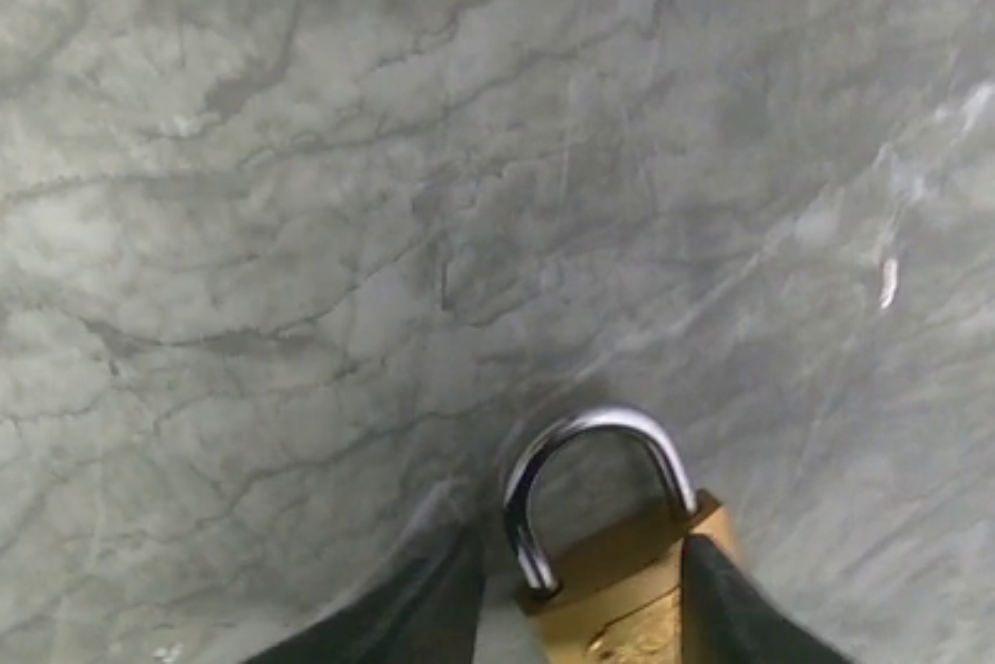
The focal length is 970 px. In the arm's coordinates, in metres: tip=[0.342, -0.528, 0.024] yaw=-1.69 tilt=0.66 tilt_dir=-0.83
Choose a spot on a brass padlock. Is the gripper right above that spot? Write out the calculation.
Brass padlock: pixel (606, 603)
Going straight down, the gripper lands at: (548, 523)
Offset right in the image ≈ 0.004 m
Offset up in the image ≈ -0.011 m
Image right, in the arm's axes = (cos(yaw), sin(yaw)) = (cos(-1.69), sin(-1.69)) = (-0.119, -0.993)
Image up, in the arm's axes = (-sin(yaw), cos(yaw)) = (0.993, -0.119)
Move = offset right * image right + offset up * image up = 0.004 * (-0.119, -0.993) + (-0.011) * (0.993, -0.119) = (-0.011, -0.003) m
Goal = tip + move = (0.342, -0.528) + (-0.011, -0.003) = (0.331, -0.531) m
Distance to move = sqrt((-0.011)^2 + (-0.003)^2) = 0.011 m
Lined up (within 0.02 m)? 0.011 < 0.02, so yes
